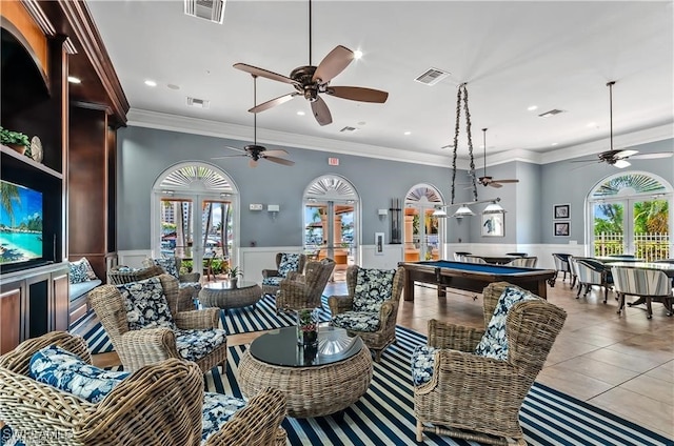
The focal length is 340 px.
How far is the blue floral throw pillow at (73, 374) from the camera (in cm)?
103.1
